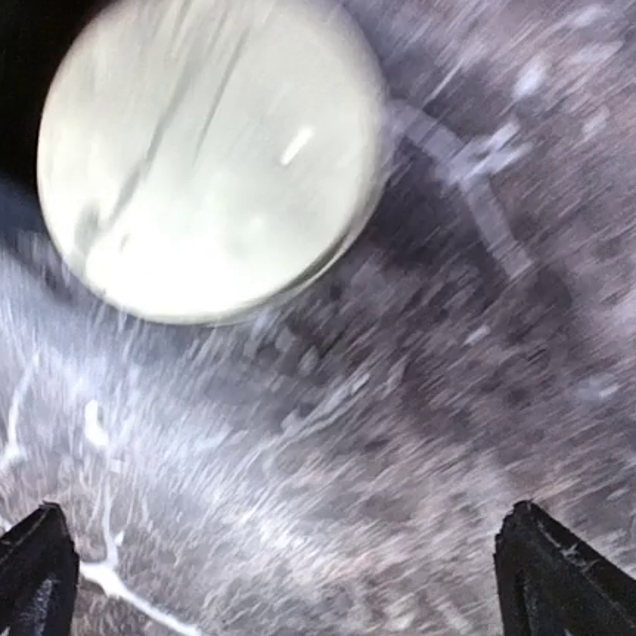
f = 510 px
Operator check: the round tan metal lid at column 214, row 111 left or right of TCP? Left
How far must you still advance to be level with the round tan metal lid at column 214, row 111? ~52 mm
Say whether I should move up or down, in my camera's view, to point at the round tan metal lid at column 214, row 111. Up
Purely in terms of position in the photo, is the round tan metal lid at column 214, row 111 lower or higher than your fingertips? Higher
